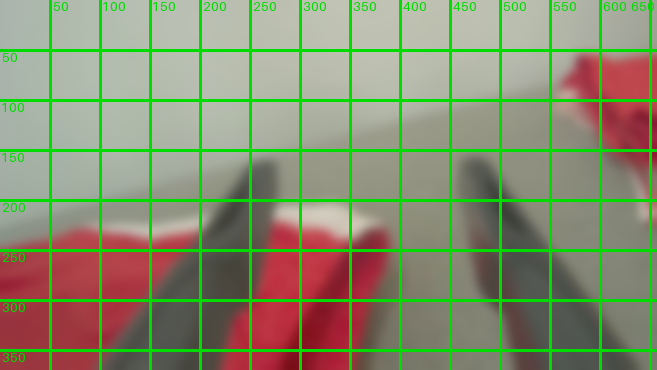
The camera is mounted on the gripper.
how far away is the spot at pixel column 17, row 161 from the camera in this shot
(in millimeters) I'd estimate 796 millimetres.
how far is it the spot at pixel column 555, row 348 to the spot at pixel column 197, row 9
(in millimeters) ~631 millimetres
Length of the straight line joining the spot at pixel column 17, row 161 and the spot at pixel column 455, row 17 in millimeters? The distance is about 731 millimetres.
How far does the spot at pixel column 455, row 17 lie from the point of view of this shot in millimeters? It's about 541 millimetres away.
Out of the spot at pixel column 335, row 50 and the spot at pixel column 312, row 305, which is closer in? The spot at pixel column 312, row 305 is the nearer one.
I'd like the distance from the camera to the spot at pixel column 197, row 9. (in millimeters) That's 605 millimetres.
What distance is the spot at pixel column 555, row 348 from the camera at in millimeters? 62 millimetres or so.
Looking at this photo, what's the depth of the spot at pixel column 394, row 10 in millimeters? Close to 554 millimetres.
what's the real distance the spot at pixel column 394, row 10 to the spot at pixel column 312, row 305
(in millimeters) That's roughly 430 millimetres.
